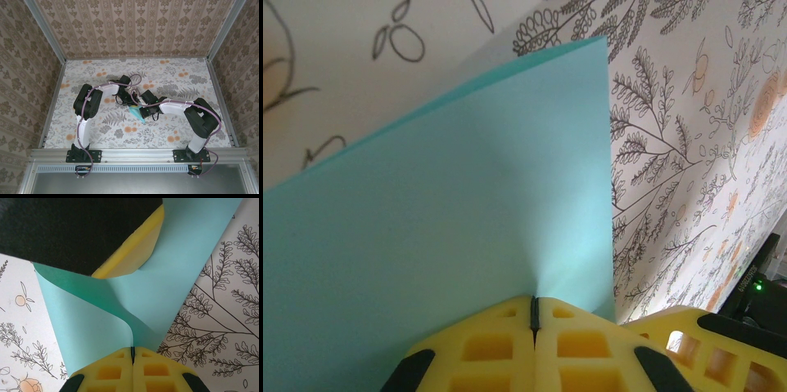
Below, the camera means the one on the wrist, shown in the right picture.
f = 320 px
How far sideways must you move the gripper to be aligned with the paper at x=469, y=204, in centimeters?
1.4 centimeters left

